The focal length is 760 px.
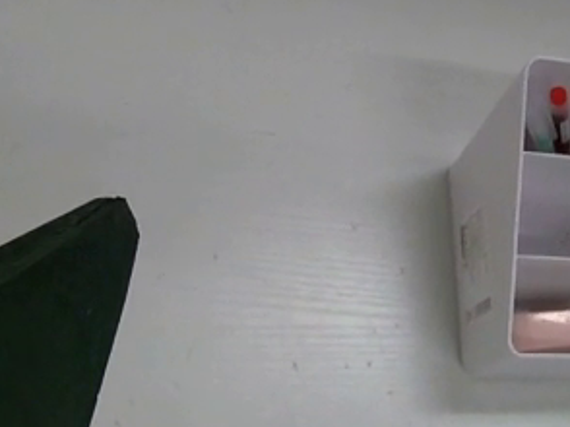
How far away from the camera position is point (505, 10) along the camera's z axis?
56.5 cm

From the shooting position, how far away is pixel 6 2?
19.80 inches

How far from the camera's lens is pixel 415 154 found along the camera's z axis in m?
0.51

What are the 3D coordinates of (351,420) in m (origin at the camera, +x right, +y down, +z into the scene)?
(0.039, 0.115, 0.440)

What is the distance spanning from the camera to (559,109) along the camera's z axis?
1.289 feet

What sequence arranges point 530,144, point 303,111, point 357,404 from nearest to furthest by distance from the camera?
point 530,144 < point 357,404 < point 303,111

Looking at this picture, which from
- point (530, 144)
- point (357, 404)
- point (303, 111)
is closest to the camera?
point (530, 144)

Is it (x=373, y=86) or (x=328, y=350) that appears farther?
(x=373, y=86)

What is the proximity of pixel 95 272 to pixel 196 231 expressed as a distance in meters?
0.33

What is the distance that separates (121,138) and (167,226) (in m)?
0.06

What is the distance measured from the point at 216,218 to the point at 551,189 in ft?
0.66

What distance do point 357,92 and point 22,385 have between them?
42.6 centimetres

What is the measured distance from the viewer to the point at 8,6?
502mm

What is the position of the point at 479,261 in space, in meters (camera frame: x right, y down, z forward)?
(0.114, 0.028, 0.438)

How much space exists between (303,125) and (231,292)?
0.12 metres

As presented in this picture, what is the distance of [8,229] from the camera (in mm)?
452

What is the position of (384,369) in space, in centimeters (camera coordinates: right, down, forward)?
(5.9, 9.1, 45.3)

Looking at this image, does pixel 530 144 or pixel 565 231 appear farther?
pixel 565 231

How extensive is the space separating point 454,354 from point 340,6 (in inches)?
10.09

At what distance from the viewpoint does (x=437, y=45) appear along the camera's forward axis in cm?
54.3

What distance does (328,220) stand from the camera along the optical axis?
481 millimetres

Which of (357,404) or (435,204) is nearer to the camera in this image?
(357,404)

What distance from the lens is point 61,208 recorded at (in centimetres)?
46.0
